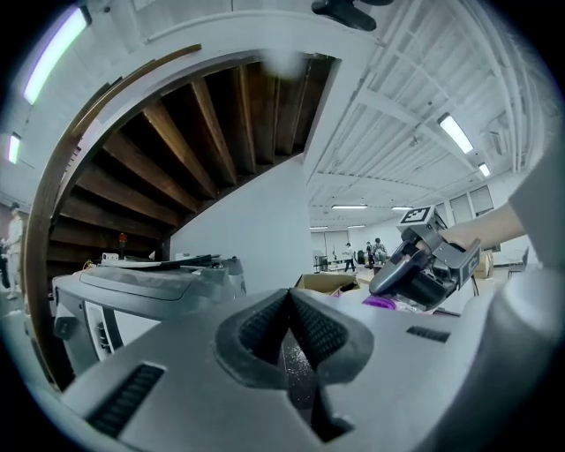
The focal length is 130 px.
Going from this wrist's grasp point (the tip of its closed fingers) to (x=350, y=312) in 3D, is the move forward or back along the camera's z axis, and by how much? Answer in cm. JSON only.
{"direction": "back", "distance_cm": 4.5}

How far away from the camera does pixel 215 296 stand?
0.32 meters

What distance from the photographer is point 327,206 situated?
12.459 ft

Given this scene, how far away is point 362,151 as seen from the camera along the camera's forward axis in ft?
6.02

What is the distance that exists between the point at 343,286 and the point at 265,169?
1559 millimetres

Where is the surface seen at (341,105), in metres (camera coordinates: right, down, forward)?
(0.520, -1.108, 0.933)

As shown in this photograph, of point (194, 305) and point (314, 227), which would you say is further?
point (314, 227)

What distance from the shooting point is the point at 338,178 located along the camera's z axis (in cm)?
258.7

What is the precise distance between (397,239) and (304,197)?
192.29 inches

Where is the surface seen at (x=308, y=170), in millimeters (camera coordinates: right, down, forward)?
(370, -851, 1991)

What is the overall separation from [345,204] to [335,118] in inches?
116.96

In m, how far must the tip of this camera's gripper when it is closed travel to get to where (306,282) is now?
1.00

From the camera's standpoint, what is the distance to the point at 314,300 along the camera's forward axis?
85mm

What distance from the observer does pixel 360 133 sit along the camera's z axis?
1.48 meters

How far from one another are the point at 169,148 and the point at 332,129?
1499 mm

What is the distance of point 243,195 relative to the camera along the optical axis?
5.032 ft

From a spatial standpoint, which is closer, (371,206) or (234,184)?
(234,184)

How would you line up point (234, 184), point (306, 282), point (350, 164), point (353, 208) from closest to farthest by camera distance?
point (306, 282), point (234, 184), point (350, 164), point (353, 208)

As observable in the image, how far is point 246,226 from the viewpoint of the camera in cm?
150.9

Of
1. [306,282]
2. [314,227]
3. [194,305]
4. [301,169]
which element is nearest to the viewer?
[194,305]

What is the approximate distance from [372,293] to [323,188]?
308.1 centimetres

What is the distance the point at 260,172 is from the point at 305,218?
2.657 feet

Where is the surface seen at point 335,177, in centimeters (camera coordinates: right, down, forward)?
(102.8, -97.0, 256.4)

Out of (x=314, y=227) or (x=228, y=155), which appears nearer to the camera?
(x=228, y=155)

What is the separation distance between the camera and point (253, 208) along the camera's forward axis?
1549mm

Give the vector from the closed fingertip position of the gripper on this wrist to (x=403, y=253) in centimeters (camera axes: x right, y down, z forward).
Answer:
(19.1, -0.5, 6.7)

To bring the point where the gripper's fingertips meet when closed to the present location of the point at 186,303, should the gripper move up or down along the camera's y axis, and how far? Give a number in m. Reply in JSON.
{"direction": "down", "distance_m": 0.126}
